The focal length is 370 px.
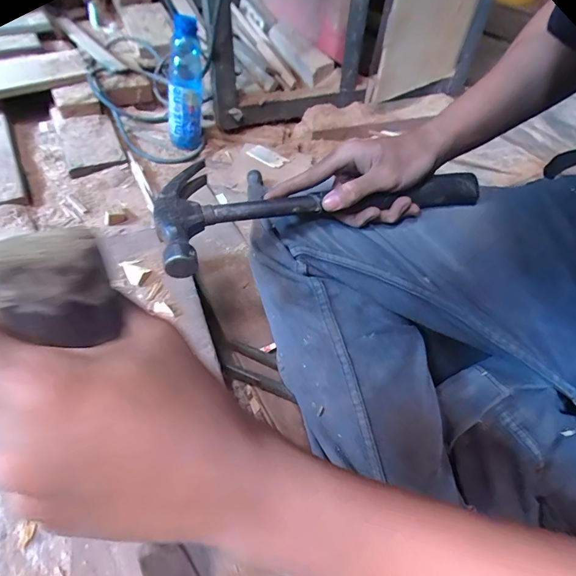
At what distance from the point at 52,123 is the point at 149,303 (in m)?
0.555

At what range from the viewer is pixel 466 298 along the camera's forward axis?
1.122 feet

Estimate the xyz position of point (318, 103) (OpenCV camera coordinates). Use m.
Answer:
(0.064, -0.389, 0.781)

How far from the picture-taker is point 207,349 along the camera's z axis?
1.224 ft

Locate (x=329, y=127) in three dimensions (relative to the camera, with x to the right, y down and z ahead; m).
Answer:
(0.085, -0.333, 0.768)

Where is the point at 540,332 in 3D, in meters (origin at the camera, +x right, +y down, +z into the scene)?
(0.219, 0.038, 0.320)

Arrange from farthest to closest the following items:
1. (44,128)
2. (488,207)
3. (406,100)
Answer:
(406,100)
(44,128)
(488,207)

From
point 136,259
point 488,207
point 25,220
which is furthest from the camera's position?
point 25,220

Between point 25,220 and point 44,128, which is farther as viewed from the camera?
point 44,128

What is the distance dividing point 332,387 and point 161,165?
55.0 cm

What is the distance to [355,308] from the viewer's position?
1.158ft

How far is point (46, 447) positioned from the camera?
112 mm

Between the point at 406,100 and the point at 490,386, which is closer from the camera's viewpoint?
the point at 490,386

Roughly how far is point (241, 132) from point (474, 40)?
22.86 inches

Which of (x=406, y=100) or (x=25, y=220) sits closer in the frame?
(x=25, y=220)

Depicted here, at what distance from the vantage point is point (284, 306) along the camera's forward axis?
14.91 inches

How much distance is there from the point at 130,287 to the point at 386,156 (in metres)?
0.305

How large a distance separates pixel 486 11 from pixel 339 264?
826 mm

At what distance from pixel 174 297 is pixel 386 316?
23.3 cm

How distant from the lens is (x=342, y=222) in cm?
36.5

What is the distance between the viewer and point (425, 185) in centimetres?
36.3

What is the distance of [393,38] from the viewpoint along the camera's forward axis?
67.5 centimetres

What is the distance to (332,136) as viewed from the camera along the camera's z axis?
0.773 meters
